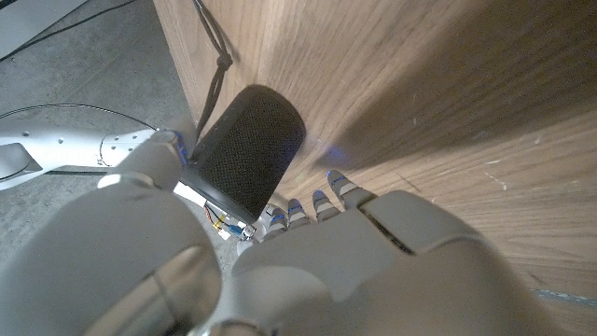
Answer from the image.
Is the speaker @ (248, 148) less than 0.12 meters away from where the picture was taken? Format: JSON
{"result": false}
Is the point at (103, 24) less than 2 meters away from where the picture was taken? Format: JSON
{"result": true}
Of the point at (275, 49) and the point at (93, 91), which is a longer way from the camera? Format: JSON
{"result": "point at (93, 91)"}
